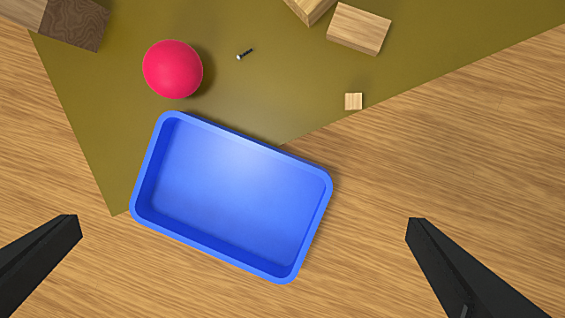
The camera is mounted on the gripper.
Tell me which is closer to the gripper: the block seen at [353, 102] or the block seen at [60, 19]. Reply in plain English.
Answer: Nearer: the block seen at [353, 102]
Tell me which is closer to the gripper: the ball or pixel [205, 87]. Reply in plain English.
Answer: Nearer: the ball
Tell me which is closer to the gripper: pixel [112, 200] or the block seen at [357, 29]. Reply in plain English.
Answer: Nearer: the block seen at [357, 29]
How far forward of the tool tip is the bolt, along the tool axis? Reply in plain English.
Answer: Something like 0.338 meters.
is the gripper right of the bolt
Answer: yes
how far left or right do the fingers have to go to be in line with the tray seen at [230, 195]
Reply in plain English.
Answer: It's 0.055 meters left.
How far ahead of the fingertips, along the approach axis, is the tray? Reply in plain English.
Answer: The tray: 0.289 meters.
